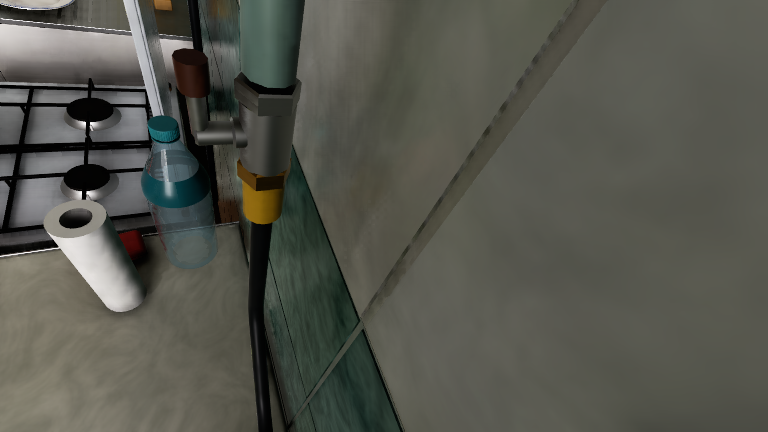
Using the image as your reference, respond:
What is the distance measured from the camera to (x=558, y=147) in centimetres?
8.0

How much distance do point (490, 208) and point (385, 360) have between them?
0.407 ft

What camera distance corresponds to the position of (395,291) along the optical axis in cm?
16.4

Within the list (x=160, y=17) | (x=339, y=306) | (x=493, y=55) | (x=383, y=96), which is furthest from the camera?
(x=160, y=17)

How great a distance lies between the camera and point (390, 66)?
137 mm

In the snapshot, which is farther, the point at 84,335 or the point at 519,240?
the point at 84,335

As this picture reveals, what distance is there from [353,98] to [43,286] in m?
0.69

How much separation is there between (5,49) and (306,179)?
130.0 centimetres

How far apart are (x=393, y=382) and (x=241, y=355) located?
0.49 meters

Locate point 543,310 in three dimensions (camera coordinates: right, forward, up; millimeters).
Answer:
(44, 90, -26)

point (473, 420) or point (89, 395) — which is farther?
point (89, 395)

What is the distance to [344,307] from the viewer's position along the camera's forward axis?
0.761 feet

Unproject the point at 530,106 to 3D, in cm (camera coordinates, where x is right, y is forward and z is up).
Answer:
(3.8, 8.5, 2.8)

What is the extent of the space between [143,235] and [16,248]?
0.21 m

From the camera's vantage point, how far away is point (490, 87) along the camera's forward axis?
0.09 meters

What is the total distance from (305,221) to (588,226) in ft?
0.80

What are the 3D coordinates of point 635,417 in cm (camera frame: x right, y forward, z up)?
(5.6, 7.3, -4.5)

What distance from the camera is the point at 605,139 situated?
0.07 meters

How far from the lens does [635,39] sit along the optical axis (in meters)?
0.06

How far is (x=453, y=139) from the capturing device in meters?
0.11

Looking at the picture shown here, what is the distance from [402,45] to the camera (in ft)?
0.42

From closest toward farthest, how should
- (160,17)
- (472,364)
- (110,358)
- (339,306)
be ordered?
(472,364) < (339,306) < (110,358) < (160,17)

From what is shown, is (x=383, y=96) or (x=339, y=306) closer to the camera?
(x=383, y=96)
